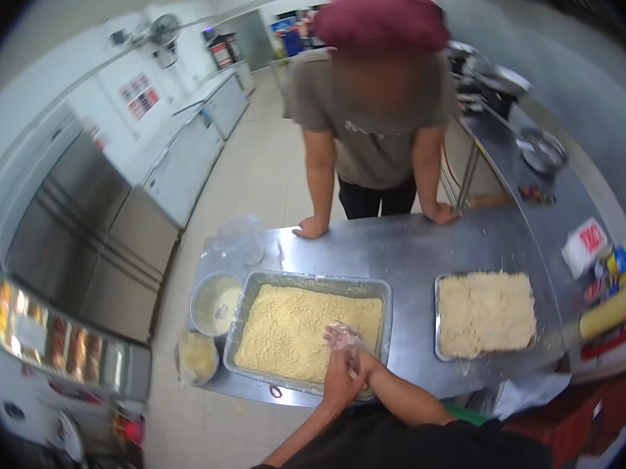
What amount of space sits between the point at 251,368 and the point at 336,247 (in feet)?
1.77

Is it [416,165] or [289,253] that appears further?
[289,253]

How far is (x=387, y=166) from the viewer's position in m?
0.77

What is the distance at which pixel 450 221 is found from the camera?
2.756ft

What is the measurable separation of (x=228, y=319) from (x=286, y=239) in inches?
16.01

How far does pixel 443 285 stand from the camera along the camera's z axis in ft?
2.21

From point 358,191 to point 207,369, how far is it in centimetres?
101.4

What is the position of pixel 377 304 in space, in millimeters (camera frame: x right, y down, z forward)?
(197, 217, 699)

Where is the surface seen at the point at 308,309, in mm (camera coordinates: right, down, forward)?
(-14, 241, 745)

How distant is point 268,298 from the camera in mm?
770

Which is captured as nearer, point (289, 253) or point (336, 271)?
point (336, 271)

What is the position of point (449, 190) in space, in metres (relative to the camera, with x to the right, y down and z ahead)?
(1.118, -0.364, 1.719)

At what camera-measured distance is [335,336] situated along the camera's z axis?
0.62 m

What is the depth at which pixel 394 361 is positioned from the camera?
65.3 cm

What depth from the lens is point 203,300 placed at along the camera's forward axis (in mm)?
818

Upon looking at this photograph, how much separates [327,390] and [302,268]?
20.08 inches

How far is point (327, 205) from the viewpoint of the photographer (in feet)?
2.81

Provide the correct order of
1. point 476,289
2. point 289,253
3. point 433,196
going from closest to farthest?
point 476,289
point 433,196
point 289,253

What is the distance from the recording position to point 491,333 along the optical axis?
516 millimetres

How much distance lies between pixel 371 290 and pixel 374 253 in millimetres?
221

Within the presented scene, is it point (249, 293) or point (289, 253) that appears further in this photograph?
point (289, 253)

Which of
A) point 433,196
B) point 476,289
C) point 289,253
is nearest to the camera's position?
point 476,289

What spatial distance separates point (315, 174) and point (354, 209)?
0.55 metres
